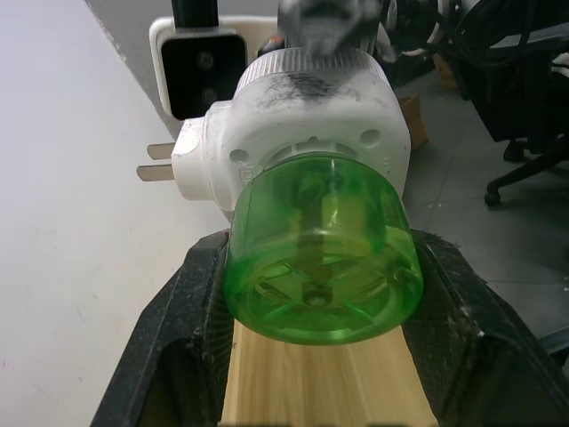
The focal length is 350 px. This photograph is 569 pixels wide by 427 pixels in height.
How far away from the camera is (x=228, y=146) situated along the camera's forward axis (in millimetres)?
92

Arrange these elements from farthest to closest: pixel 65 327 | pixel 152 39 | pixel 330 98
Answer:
pixel 65 327 > pixel 152 39 > pixel 330 98

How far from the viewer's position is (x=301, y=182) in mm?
76

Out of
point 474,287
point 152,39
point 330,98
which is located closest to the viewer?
point 474,287

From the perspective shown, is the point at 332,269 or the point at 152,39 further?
the point at 152,39

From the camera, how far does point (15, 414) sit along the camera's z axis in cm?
23.0

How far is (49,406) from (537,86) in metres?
1.00

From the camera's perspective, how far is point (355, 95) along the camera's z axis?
0.09 meters

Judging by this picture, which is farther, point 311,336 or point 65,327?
point 65,327

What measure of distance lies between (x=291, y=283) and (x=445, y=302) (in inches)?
1.19

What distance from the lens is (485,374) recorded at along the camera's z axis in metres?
0.06

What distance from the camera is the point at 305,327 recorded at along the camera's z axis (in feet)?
0.27

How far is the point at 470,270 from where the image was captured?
0.07 meters

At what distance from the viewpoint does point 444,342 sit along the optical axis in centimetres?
6.6

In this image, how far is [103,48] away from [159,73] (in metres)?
0.53

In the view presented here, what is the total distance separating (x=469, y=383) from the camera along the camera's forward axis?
62 mm

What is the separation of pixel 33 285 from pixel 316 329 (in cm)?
29.2

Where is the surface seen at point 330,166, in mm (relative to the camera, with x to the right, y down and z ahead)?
(11, -10, 77)

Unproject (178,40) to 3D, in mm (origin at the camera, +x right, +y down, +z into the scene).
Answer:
(-47, -79, 163)

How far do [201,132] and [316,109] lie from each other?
37 mm

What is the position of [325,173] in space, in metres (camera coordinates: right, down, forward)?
(0.010, -0.008, 0.076)

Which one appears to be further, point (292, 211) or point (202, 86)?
point (202, 86)

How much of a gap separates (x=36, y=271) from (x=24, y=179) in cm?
9.3
